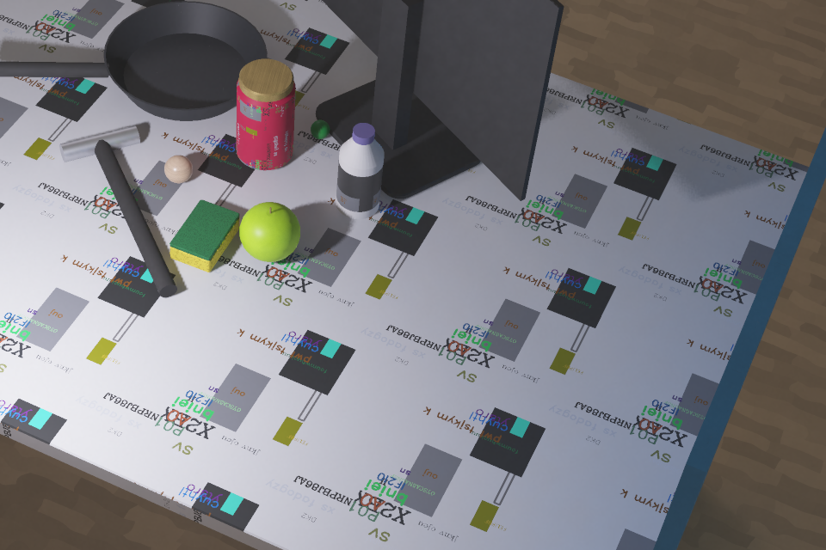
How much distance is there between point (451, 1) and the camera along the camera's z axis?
2116 millimetres

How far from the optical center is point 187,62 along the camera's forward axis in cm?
245.6

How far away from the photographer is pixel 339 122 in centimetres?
239.1

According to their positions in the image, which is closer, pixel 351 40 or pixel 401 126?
pixel 401 126

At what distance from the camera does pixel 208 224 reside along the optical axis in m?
2.211

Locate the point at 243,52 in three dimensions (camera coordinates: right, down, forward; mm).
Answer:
(-257, -338, 2471)

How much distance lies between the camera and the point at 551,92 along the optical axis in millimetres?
2487

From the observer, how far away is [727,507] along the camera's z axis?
10.008ft

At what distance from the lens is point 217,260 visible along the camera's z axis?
2207mm

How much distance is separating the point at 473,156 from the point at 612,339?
367 millimetres

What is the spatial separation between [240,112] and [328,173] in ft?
0.532

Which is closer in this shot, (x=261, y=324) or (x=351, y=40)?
(x=261, y=324)

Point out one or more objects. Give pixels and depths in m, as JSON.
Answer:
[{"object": "sponge", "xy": [204, 235], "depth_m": 2.198}, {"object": "jar", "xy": [265, 114], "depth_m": 2.237}]

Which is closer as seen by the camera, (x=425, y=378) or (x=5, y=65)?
(x=425, y=378)

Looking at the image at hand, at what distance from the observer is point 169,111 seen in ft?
7.672

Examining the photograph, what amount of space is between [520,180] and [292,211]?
0.311 metres

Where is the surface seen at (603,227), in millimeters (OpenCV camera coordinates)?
(271, -68, 2313)

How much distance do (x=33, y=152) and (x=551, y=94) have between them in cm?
77.5
